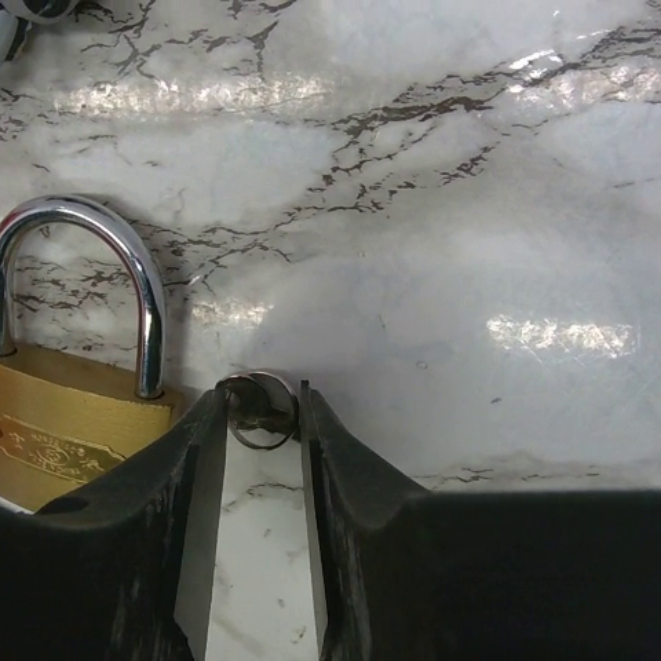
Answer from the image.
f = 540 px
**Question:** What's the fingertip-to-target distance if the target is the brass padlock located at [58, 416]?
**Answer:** The fingertips are 6 cm from the brass padlock located at [58, 416].

